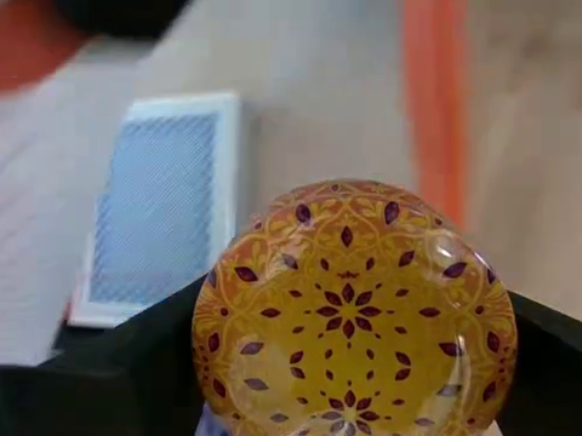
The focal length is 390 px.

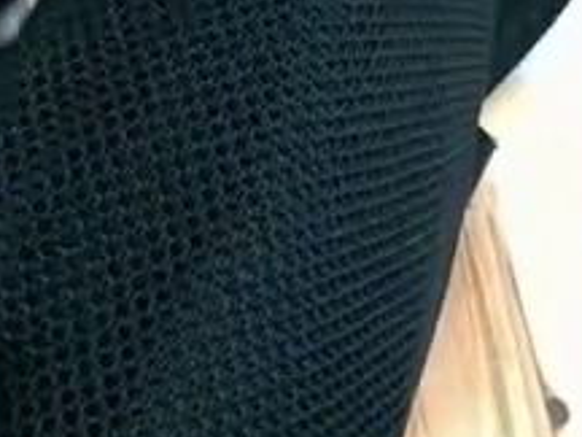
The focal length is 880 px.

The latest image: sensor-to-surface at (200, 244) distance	12.0cm.
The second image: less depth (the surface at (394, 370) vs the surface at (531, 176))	The surface at (394, 370).
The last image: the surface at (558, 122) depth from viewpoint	29.4cm.
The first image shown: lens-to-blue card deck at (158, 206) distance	16.8cm.
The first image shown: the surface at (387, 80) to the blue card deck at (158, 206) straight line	10.8cm.
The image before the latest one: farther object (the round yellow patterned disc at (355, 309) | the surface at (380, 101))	The surface at (380, 101).
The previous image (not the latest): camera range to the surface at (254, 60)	17.0cm.
